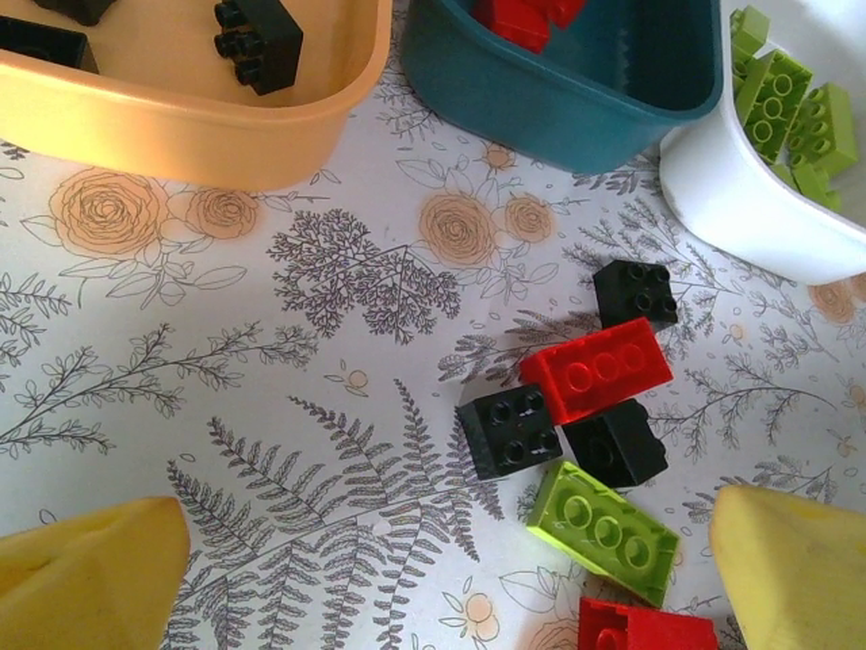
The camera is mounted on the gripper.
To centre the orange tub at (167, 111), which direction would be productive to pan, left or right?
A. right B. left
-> B. left
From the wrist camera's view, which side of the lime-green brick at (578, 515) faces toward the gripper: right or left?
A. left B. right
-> A. left
